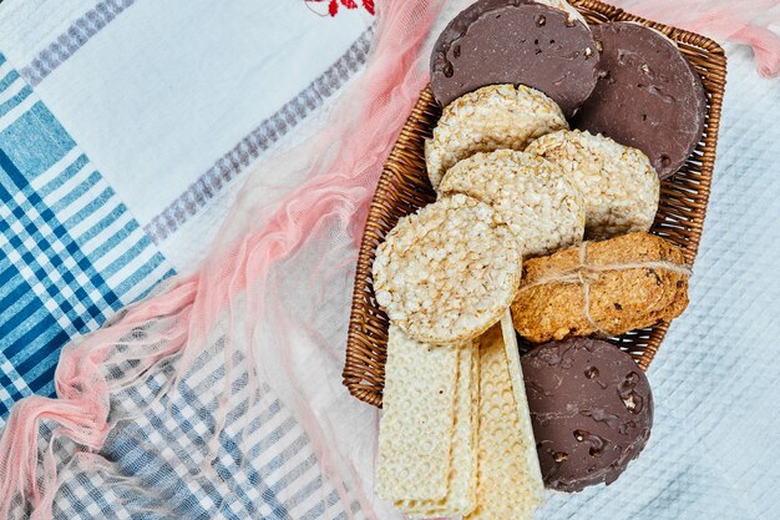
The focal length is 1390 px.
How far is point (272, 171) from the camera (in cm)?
94.5
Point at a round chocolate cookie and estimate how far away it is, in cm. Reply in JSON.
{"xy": [646, 95], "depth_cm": 83.4}
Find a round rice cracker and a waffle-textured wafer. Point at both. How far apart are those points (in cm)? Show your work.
Round rice cracker: at (447, 271), depth ≈ 80.6 cm
Waffle-textured wafer: at (520, 394), depth ≈ 78.6 cm
Offset across the image ≈ 8.0 cm
Depth offset = 80.6 - 78.6 = 2.0 cm
Total distance = √(offset across the image² + depth offset²) = √(8.0² + 2.0²) = 8.2 cm
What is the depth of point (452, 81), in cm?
83.8
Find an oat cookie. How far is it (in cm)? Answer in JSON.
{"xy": [604, 289], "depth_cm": 78.5}
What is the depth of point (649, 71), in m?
0.832
